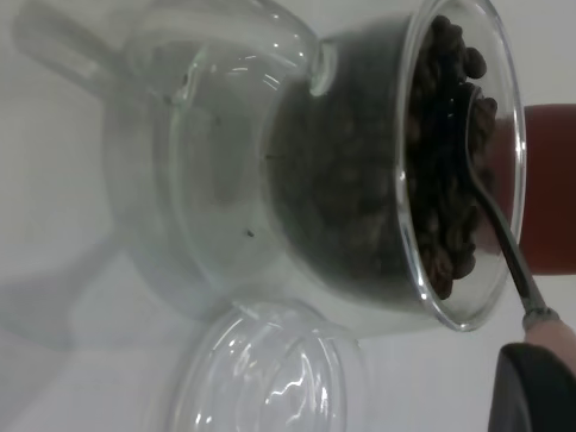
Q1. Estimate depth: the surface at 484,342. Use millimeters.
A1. 414 mm

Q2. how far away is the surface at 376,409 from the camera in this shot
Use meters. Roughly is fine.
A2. 0.31 m

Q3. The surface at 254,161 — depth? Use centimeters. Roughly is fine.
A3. 24 cm

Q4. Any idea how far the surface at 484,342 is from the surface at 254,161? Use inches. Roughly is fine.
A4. 9 in

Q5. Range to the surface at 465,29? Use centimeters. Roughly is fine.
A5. 20 cm

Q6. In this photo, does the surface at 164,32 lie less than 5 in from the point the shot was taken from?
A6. No

